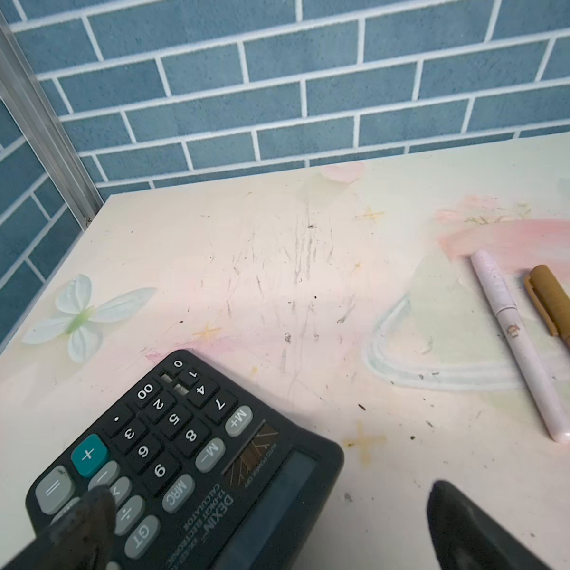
What's the camera's distance to the black calculator at (180, 459)? No need to be exact. Spell it out.
seventeen centimetres
How far laterally do the gripper fingers have to travel to be aligned with the black calculator at (180, 459)? No need to be exact. Spell it out.
left: five centimetres
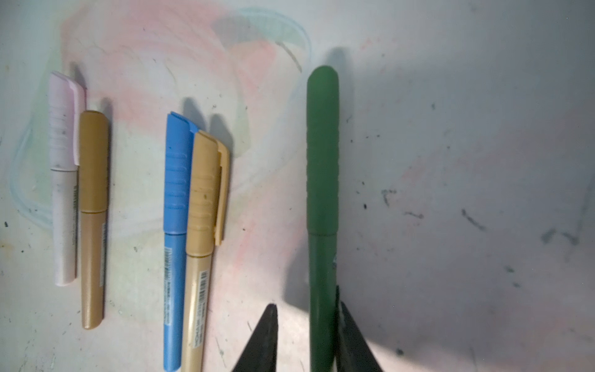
What's the camera's distance to the blue pen at (175, 238)? No need to be exact. Spell it out.
eleven centimetres
How far laterally do the gripper fingers have to travel to be aligned with the green pen at (323, 180)? No need to be exact. Spell it out.
right: one centimetre
